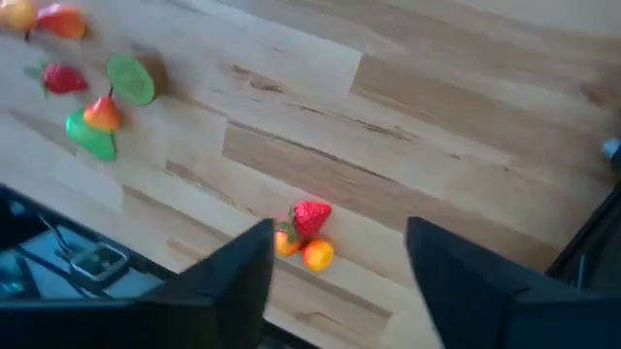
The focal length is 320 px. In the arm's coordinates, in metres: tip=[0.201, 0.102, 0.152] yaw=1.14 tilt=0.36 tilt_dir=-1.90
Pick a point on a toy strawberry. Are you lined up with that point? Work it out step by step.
Toy strawberry: pixel (59, 77)
Spot straight below the gripper: (402, 125)
Offset right in the picture ≈ -0.335 m
Offset up in the picture ≈ 0.031 m
Picture right, in the arm's axes = (cos(yaw), sin(yaw)) = (cos(1.14), sin(1.14)) = (0.418, 0.909)
Picture up, in the arm's axes = (-sin(yaw), cos(yaw)) = (-0.909, 0.418)
Move = offset right × picture right + offset up × picture up = -0.335 × (0.418, 0.909) + 0.031 × (-0.909, 0.418) = (-0.168, -0.292) m
Goal = tip + move = (0.201, 0.102) + (-0.168, -0.292) = (0.033, -0.190) m
Distance to move = √((-0.168)² + (-0.292)²) = 0.337 m
Lined up (within 0.02 m)? 0.337 ≥ 0.02, so no
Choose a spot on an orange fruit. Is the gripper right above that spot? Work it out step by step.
Orange fruit: pixel (317, 253)
Spot straight below the gripper: (402, 125)
Offset right in the picture ≈ -0.059 m
Offset up in the picture ≈ -0.115 m
Picture right, in the arm's axes = (cos(yaw), sin(yaw)) = (cos(1.14), sin(1.14)) = (0.418, 0.909)
Picture up, in the arm's axes = (-sin(yaw), cos(yaw)) = (-0.909, 0.418)
Move = offset right × picture right + offset up × picture up = -0.059 × (0.418, 0.909) + (-0.115) × (-0.909, 0.418) = (0.080, -0.102) m
Goal = tip + move = (0.201, 0.102) + (0.080, -0.102) = (0.281, 0.000) m
Distance to move = √(0.080² + (-0.102)²) = 0.130 m
Lined up (within 0.02 m)? 0.130 ≥ 0.02, so no
